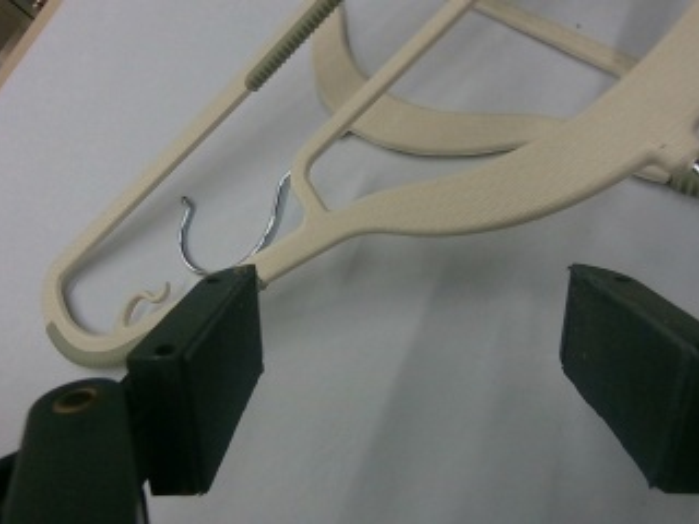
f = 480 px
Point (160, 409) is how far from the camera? Somewhere near 6.9 centimetres.
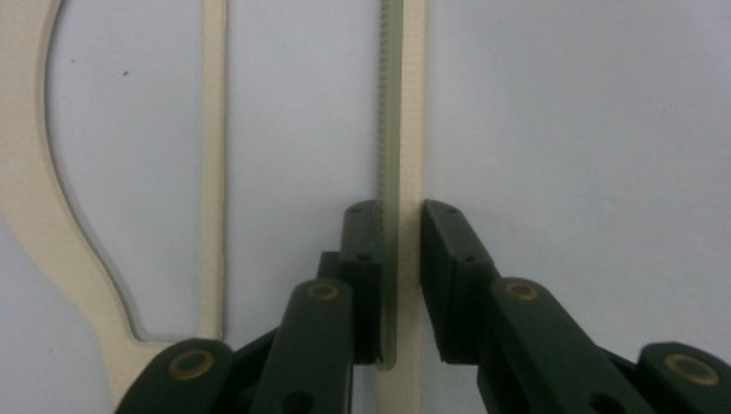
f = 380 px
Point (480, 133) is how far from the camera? Somewhere near 11.0 centimetres.
